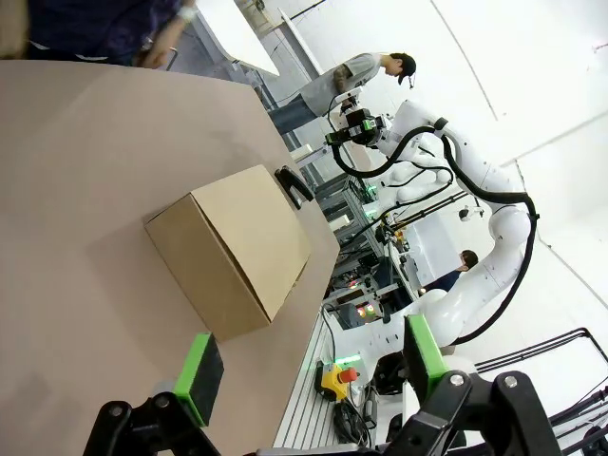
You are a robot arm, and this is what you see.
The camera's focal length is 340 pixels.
In reality, the box is 17.6 centimetres wide.
